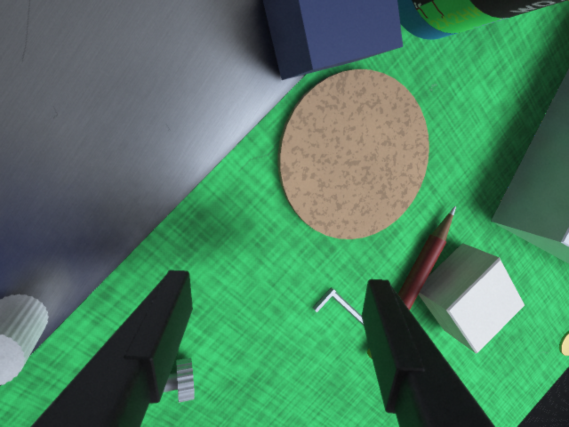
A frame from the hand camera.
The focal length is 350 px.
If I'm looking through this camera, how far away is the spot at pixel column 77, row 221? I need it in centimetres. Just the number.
15.3

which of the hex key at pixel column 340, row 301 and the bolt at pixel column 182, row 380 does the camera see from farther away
hex key

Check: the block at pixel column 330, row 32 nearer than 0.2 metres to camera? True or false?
True

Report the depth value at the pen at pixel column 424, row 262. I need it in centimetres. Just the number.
21.0

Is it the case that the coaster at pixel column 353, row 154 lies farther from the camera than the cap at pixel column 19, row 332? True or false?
True

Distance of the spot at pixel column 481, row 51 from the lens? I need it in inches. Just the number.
7.8

